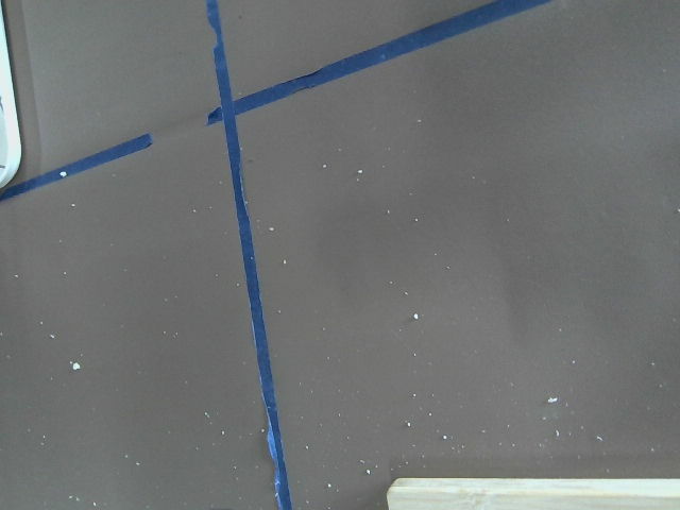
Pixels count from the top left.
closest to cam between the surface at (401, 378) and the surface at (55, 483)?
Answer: the surface at (401, 378)
